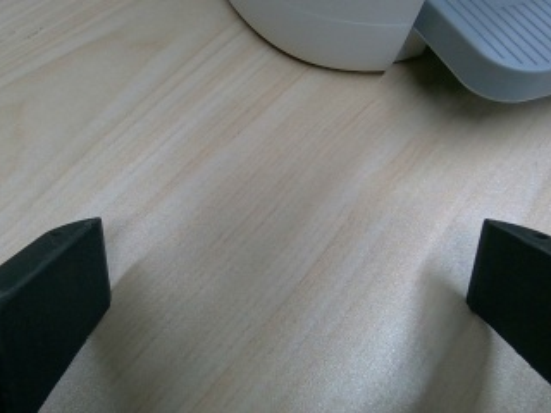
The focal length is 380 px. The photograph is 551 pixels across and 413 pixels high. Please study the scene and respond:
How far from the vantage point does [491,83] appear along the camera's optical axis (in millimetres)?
104

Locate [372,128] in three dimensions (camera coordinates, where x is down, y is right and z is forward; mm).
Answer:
(-26, 32, 127)

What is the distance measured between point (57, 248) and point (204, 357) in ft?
0.151

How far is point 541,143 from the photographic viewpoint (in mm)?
127

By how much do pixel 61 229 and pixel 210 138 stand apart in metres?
0.059

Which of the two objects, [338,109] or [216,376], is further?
[338,109]

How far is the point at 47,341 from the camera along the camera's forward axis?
0.059 meters

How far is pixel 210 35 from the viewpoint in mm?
143

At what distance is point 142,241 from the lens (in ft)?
0.343

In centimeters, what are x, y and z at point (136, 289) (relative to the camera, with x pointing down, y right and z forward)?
(2.2, -3.7, 9.9)

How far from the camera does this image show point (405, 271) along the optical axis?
0.105m

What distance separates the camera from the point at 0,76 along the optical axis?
0.423 ft

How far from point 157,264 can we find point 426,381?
75 millimetres

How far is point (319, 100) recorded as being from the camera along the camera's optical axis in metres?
0.131

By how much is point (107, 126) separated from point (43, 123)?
2.2 centimetres

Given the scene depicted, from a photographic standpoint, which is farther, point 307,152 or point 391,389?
point 307,152
